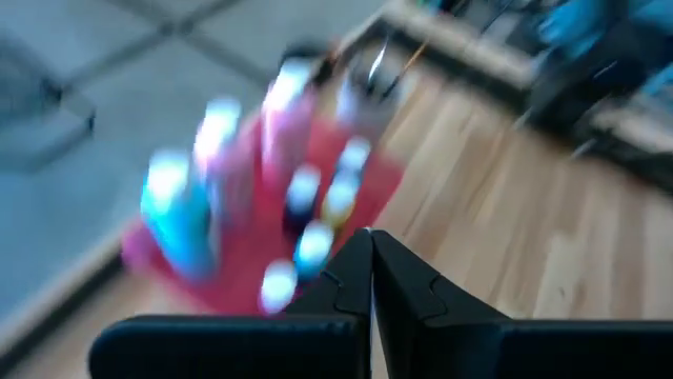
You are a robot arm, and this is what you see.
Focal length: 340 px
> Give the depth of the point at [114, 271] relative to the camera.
34.4 centimetres
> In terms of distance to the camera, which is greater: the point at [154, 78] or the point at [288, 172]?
The point at [154, 78]
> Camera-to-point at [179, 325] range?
3.5 centimetres
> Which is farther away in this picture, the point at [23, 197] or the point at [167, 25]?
The point at [167, 25]
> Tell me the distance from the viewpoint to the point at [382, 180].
42.4 centimetres
